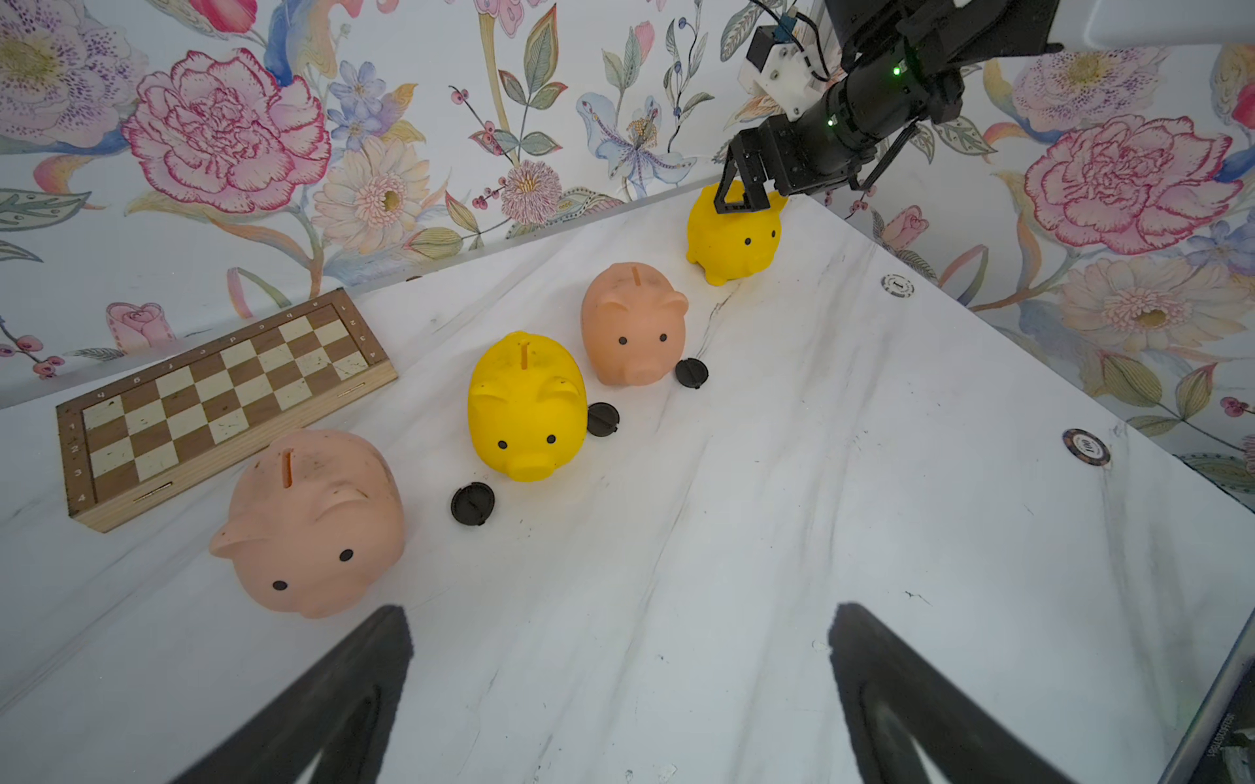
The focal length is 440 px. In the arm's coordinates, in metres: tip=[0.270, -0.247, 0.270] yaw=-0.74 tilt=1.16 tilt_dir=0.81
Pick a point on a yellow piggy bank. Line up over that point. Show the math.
Yellow piggy bank: at (529, 398)
Spot straight below the gripper: (600, 723)
Offset right in the picture: about -0.061 m
Offset up in the picture: about 0.176 m
Picture right, in the arm's axes = (cos(yaw), sin(yaw)) = (cos(-0.74), sin(-0.74)) = (0.738, -0.674)
Picture up, in the arm's axes = (-sin(yaw), cos(yaw)) = (0.674, 0.738)
Move = offset right * picture right + offset up * picture up = -0.061 * (0.738, -0.674) + 0.176 * (0.674, 0.738) = (0.074, 0.171) m
Target = tip + move = (0.270, -0.247) + (0.074, 0.171) = (0.344, -0.076) m
Distance to move = sqrt(0.074^2 + 0.171^2) = 0.186 m
Already lined up (within 0.02 m)? 0.186 >= 0.02, so no
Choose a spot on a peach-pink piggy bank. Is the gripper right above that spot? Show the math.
Peach-pink piggy bank: at (311, 537)
Spot straight below the gripper: (600, 723)
Offset right in the picture: about -0.178 m
Offset up in the picture: about 0.077 m
Picture right, in the arm's axes = (cos(yaw), sin(yaw)) = (cos(-0.74), sin(-0.74)) = (0.738, -0.674)
Picture up, in the arm's axes = (-sin(yaw), cos(yaw)) = (0.674, 0.738)
Move = offset right * picture right + offset up * picture up = -0.178 * (0.738, -0.674) + 0.077 * (0.674, 0.738) = (-0.079, 0.177) m
Target = tip + move = (0.270, -0.247) + (-0.079, 0.177) = (0.191, -0.070) m
Distance to move = sqrt((-0.079)^2 + 0.177^2) = 0.194 m
Lined up (within 0.02 m)? 0.194 >= 0.02, so no
